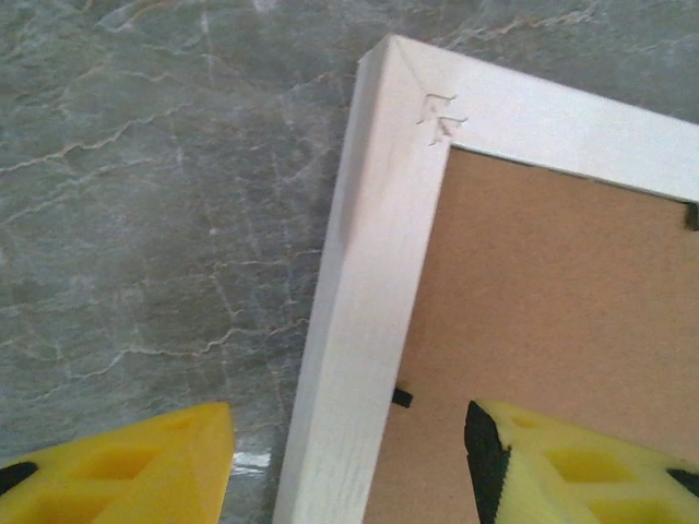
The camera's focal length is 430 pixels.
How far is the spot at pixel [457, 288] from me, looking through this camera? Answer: around 12.7 cm
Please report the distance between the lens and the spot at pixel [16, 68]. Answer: around 9.4 cm
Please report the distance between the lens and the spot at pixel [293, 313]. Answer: around 11.9 cm
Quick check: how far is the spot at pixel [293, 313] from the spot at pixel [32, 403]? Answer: around 7.0 cm
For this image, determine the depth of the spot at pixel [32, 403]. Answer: around 10.9 cm
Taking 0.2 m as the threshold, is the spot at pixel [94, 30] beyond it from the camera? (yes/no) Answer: no
